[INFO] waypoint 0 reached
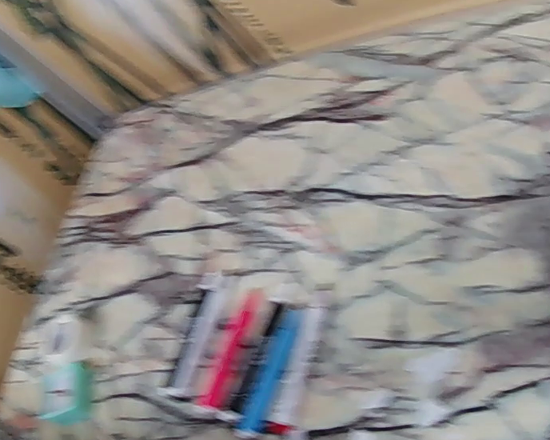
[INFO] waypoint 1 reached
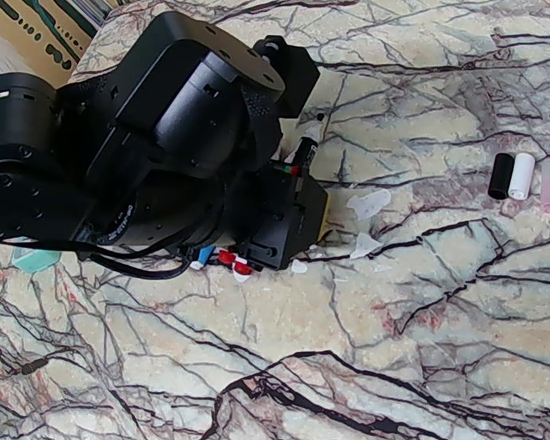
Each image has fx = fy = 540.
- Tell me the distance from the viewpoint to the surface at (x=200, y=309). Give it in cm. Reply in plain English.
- The z-distance from the camera to the surface at (x=200, y=309) is 45 cm.
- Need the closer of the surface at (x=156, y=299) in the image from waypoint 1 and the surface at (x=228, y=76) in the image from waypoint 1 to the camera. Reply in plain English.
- Of the surface at (x=156, y=299) in the image from waypoint 1 and the surface at (x=228, y=76) in the image from waypoint 1, nearest the camera position is the surface at (x=228, y=76) in the image from waypoint 1.
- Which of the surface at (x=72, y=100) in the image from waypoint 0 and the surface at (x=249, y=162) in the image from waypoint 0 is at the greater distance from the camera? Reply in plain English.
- Of the surface at (x=72, y=100) in the image from waypoint 0 and the surface at (x=249, y=162) in the image from waypoint 0, the more distant from the viewpoint is the surface at (x=72, y=100) in the image from waypoint 0.
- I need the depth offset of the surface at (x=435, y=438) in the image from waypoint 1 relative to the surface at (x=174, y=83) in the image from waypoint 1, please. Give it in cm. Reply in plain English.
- How much farther the surface at (x=435, y=438) in the image from waypoint 1 is than the surface at (x=174, y=83) in the image from waypoint 1 from the camera: 7 cm.
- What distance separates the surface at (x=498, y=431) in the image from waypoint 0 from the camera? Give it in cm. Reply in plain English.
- From the lens, the surface at (x=498, y=431) in the image from waypoint 0 is about 32 cm away.
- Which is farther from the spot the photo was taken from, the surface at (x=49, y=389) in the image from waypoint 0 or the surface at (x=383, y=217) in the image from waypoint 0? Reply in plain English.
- Between the surface at (x=383, y=217) in the image from waypoint 0 and the surface at (x=49, y=389) in the image from waypoint 0, the one that lies farther from the camera is the surface at (x=49, y=389) in the image from waypoint 0.
